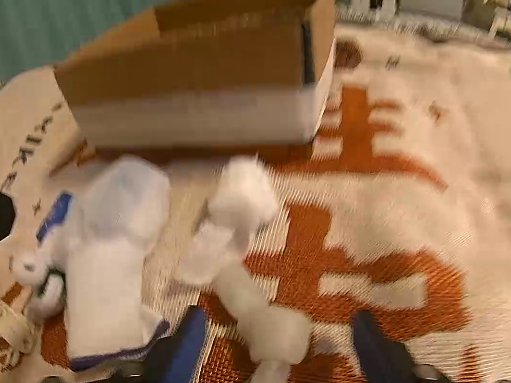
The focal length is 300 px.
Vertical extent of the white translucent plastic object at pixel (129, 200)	2 inches.
